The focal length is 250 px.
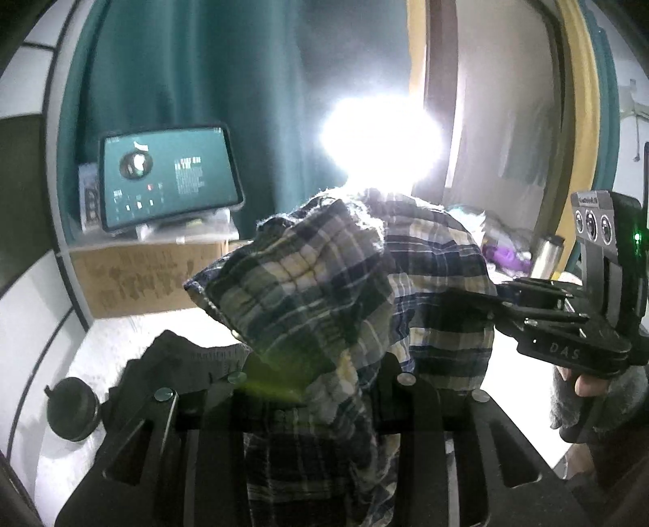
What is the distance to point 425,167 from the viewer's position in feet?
1.947

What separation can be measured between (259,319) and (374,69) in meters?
0.477

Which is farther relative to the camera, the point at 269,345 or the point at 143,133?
the point at 143,133

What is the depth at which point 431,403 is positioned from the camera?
0.200ft

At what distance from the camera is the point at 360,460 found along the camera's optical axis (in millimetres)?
62

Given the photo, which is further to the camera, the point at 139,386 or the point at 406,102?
the point at 406,102

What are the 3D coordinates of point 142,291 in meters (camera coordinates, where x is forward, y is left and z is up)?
(0.309, 0.276, -0.036)

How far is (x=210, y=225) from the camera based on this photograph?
33.4cm

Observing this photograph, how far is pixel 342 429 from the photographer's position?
0.213 feet

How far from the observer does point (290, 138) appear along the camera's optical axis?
410 mm

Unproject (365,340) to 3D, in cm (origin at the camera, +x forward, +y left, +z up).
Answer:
(7.9, -1.4, -2.4)

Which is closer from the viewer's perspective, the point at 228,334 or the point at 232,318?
the point at 232,318

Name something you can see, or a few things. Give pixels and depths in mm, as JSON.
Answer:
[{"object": "dark garment", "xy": [179, 360], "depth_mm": 239}, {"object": "white bench", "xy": [122, 336], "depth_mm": 272}, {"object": "tablet", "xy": [166, 178], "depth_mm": 313}, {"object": "teal curtain", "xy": [243, 81], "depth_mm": 346}, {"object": "cardboard box", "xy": [142, 279], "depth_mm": 302}]

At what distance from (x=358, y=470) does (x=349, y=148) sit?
470 millimetres

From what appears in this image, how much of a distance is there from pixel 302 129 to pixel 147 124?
0.312 metres

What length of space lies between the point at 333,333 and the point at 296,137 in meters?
0.428

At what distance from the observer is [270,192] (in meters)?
0.451

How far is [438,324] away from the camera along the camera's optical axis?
154 mm
